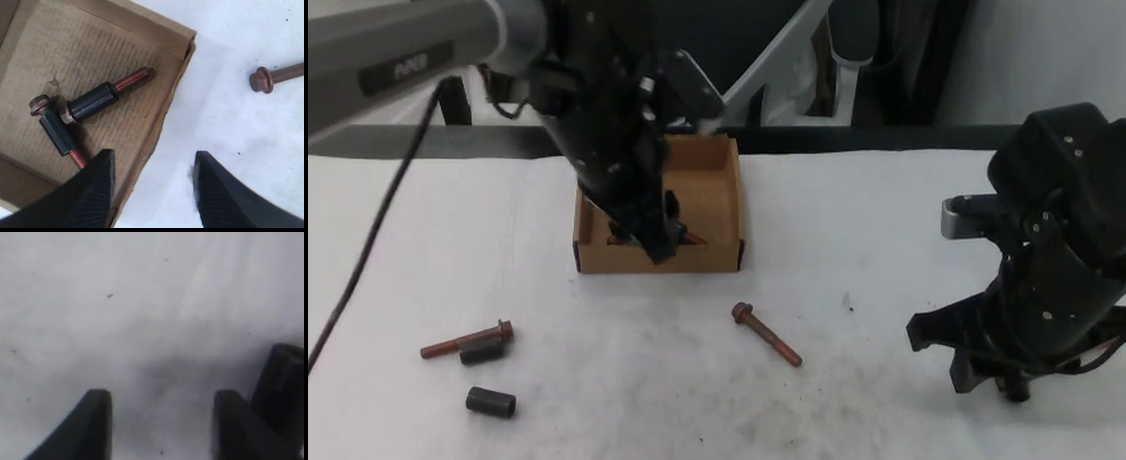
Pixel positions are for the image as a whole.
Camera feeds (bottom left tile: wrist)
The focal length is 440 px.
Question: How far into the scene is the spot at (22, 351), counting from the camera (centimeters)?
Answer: 14.9 centimeters

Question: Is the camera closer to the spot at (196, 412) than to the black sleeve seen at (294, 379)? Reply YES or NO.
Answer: NO

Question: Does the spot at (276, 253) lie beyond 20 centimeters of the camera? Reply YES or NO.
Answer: NO

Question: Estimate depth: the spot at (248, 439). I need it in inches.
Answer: 3.6 inches

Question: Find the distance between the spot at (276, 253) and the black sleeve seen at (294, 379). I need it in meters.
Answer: 0.038 meters

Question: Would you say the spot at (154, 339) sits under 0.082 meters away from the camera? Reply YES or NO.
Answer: NO

